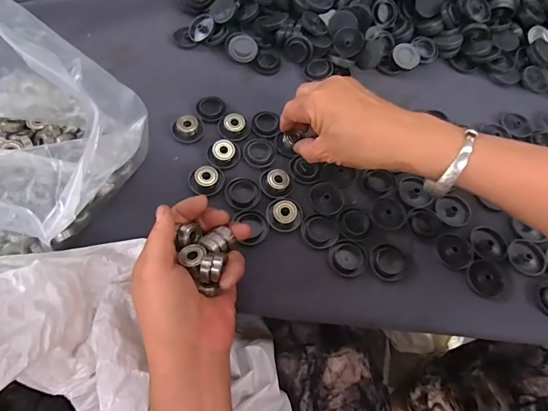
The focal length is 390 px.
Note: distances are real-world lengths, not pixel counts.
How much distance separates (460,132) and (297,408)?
0.280 m

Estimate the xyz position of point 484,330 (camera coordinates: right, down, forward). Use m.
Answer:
(0.179, 0.106, 0.345)

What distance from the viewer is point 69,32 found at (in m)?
0.419

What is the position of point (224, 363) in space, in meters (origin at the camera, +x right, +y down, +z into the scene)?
(-0.035, 0.111, 0.279)

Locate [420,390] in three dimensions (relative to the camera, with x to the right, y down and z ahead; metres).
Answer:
(0.238, 0.301, 0.661)

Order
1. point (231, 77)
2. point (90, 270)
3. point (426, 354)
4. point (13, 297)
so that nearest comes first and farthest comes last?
point (13, 297), point (90, 270), point (231, 77), point (426, 354)

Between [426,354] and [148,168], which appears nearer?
[148,168]

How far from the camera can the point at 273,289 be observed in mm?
351

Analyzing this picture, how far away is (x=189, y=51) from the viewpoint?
0.451 m

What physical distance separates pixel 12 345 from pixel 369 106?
29.1cm

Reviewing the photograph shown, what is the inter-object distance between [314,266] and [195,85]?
239 mm

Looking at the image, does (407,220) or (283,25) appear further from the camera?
(283,25)

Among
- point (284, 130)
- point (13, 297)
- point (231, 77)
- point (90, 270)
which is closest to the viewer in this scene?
point (13, 297)

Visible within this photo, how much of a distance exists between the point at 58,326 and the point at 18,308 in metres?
0.026

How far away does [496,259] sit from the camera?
1.190 feet

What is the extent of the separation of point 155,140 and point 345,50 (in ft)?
0.784

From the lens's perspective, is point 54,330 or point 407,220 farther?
point 407,220

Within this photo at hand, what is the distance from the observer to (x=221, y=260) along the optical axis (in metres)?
0.293

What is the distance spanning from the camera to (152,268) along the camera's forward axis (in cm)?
26.5

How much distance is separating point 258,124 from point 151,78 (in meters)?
0.135

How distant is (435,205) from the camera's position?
0.386 metres

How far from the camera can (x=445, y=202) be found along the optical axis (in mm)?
390

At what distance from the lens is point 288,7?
46.4cm
